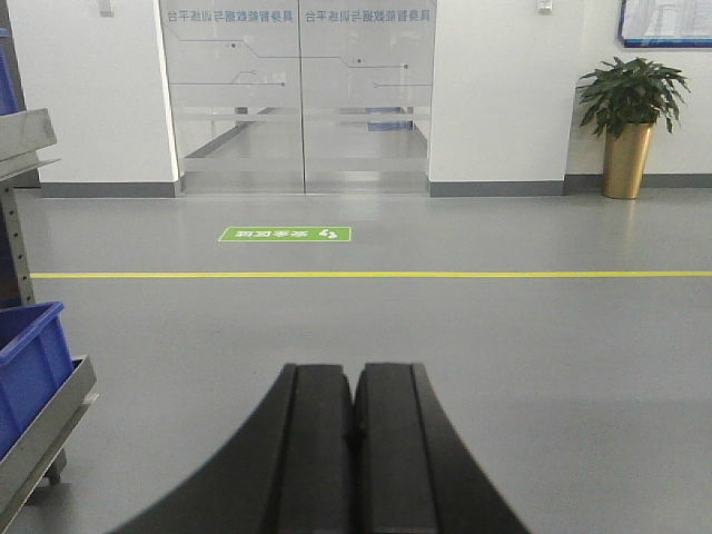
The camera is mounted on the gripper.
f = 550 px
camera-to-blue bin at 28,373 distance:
1.02 metres
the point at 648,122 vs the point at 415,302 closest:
the point at 415,302
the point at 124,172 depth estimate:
3.89 metres
